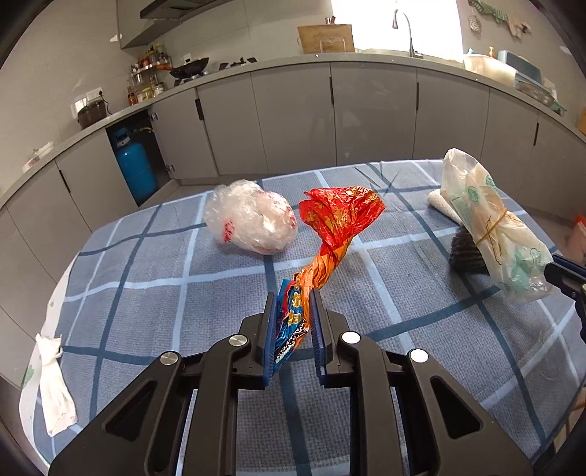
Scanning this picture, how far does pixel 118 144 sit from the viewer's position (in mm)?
1190

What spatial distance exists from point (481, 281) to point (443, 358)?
116mm

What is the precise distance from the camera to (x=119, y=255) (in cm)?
29.7

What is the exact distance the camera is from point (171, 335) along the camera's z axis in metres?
0.19

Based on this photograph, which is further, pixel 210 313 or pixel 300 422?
pixel 210 313

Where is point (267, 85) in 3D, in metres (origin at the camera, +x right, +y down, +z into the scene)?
(-0.120, -0.828, 1.001)

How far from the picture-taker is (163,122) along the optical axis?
128.9 centimetres

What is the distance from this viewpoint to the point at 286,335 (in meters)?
0.10

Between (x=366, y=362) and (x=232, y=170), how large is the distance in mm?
1543

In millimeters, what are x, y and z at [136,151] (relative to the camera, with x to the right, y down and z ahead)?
(-1142, -662, 1293)

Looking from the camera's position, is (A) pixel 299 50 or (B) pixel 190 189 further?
(B) pixel 190 189

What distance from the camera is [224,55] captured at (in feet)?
4.36

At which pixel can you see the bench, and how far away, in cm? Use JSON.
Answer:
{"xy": [147, 286], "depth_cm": 24.5}

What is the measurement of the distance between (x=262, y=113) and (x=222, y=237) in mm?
1127

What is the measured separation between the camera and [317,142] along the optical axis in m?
1.17

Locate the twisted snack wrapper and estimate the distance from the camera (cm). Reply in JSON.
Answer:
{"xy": [330, 234], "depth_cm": 14.9}

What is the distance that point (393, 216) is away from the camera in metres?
0.28

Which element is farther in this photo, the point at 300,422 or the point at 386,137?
the point at 386,137

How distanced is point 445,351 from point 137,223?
0.50 metres
